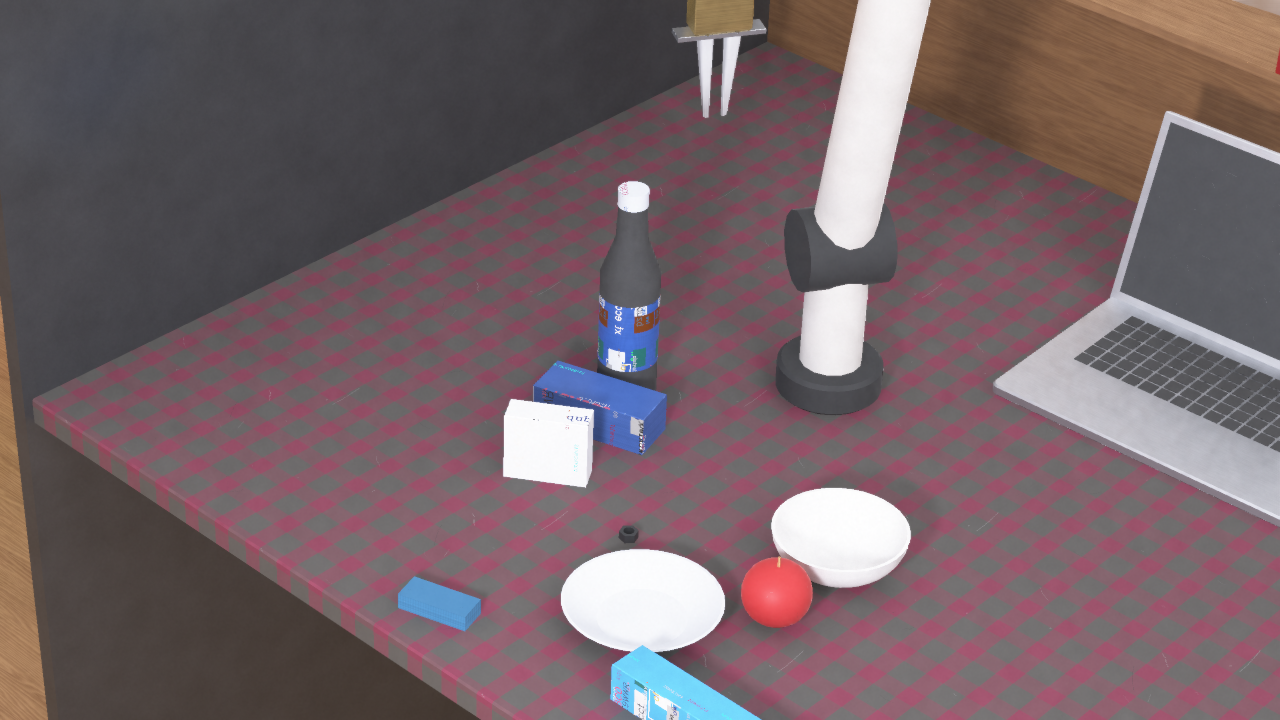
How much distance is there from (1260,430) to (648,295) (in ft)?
2.036

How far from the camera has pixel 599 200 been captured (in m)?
3.070

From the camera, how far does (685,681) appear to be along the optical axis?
232.5cm

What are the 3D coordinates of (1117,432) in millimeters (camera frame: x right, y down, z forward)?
(470, 71, 2704)

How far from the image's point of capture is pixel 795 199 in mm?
3086

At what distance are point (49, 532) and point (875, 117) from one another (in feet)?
3.134

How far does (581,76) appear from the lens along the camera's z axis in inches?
124.32

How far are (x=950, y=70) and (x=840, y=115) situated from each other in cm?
71.4

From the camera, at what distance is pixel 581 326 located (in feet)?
9.361

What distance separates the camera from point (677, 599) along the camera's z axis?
2474mm

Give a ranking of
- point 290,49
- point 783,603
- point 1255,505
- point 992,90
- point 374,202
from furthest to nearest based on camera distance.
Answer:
1. point 992,90
2. point 374,202
3. point 290,49
4. point 1255,505
5. point 783,603

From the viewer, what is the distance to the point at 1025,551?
255.8 cm

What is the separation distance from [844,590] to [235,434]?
620 millimetres

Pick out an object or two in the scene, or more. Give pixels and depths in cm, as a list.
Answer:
- nut (628,534): 254.5 cm
- block (439,603): 243.9 cm

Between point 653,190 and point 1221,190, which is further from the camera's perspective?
point 653,190

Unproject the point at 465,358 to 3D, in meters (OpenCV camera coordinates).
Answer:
(-0.178, -0.002, 2.796)

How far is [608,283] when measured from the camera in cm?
266.7

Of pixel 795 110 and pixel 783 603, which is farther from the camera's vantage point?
pixel 795 110
